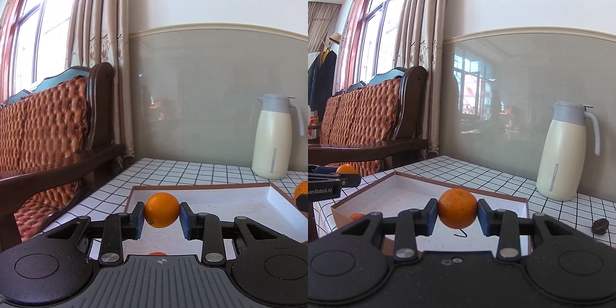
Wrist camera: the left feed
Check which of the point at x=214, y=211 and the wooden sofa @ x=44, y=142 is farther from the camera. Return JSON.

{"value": "wooden sofa @ x=44, y=142"}

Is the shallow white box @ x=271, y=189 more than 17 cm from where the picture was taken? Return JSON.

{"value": true}

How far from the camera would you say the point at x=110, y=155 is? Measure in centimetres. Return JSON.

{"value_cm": 60.7}

